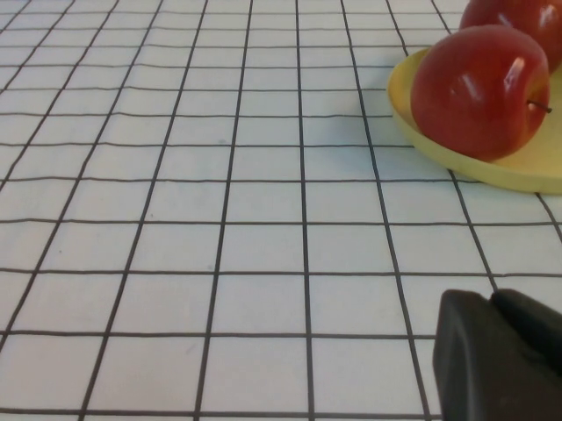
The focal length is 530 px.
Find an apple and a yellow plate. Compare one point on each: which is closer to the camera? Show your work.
Apple: at (480, 92), depth ≈ 31.1 cm
Yellow plate: at (531, 170), depth ≈ 34.3 cm
Depths: 31.1 < 34.3
Closer to the camera: apple
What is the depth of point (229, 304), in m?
0.271
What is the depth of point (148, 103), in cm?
41.5
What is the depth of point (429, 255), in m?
0.293
